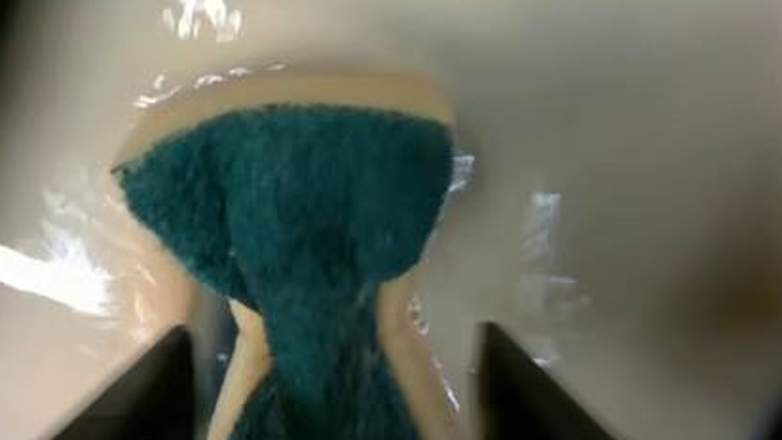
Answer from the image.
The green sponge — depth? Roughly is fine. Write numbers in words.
Nine centimetres.
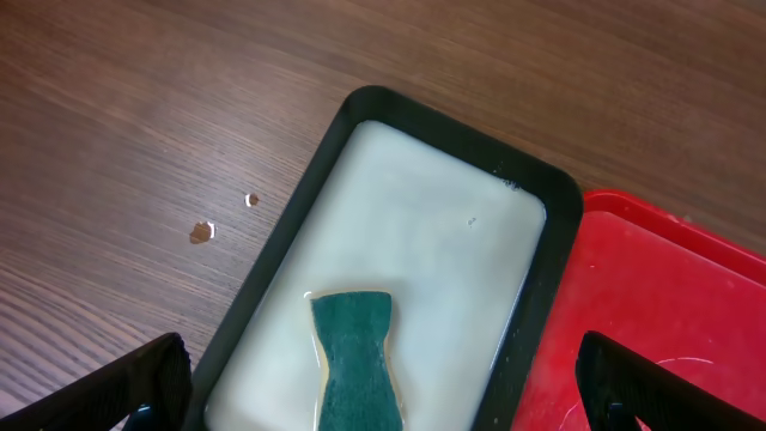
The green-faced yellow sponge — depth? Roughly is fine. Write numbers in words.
Twenty-five centimetres.
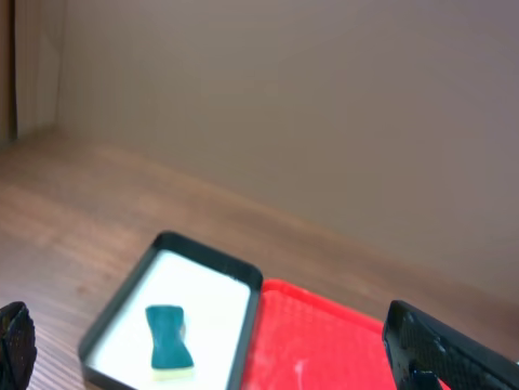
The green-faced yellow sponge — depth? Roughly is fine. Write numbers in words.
Forty-two centimetres.
